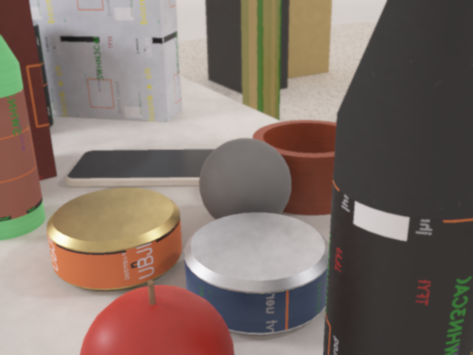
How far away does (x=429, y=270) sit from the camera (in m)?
0.174

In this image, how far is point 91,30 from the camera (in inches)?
24.56

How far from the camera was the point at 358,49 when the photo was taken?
4814mm

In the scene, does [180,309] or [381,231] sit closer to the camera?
[381,231]

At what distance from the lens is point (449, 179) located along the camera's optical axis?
16.1cm

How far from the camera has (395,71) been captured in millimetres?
163

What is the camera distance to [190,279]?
30.2 cm

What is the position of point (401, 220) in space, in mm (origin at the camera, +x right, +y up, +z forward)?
(51, -13, 170)

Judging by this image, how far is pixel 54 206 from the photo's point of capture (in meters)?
0.443

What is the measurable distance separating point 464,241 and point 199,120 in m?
0.505

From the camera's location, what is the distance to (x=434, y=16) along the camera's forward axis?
156mm

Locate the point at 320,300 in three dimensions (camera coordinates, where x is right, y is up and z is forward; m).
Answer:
(0.046, -0.067, 0.299)

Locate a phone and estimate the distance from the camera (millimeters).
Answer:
(138, 168), 494 millimeters

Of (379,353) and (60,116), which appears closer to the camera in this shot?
(379,353)

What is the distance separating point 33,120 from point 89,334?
299mm

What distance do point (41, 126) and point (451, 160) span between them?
1.301 ft

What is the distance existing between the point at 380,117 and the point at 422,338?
7.7 centimetres

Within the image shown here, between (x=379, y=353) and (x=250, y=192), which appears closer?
(x=379, y=353)
